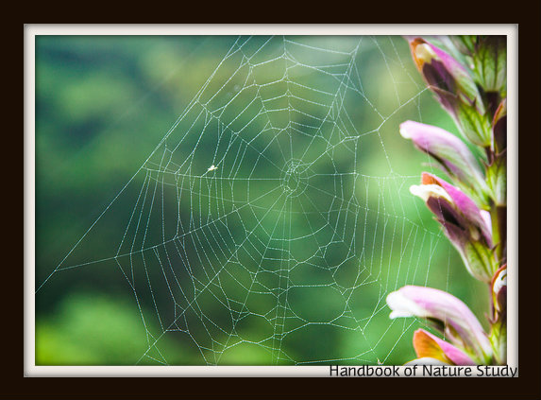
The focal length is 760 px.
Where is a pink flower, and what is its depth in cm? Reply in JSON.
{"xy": [461, 223], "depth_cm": 33.3}
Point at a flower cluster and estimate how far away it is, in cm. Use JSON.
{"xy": [464, 195], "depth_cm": 33.2}
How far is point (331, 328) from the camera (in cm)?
35.0
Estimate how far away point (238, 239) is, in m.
0.353
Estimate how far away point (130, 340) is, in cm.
34.6
